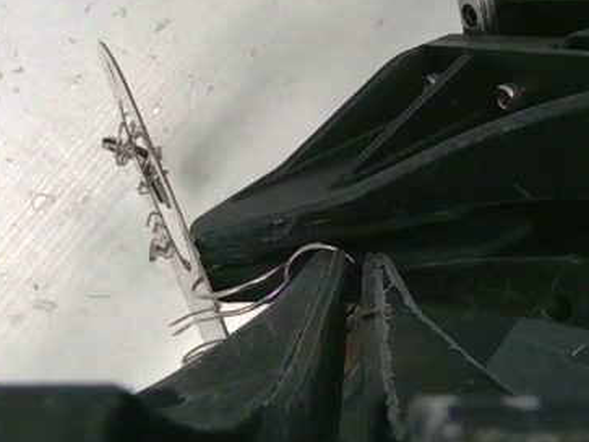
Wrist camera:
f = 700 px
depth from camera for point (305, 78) About 43.0 cm
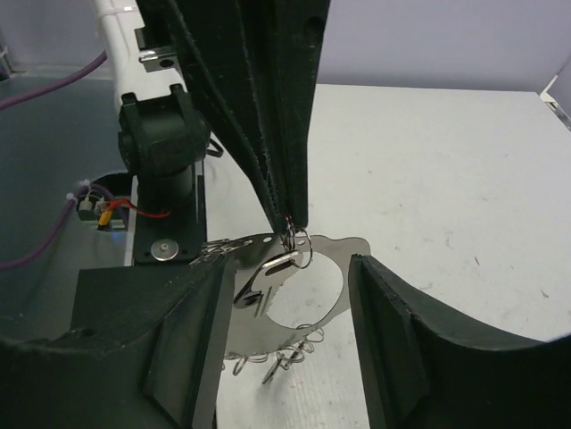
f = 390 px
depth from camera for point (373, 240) About 50.0 cm
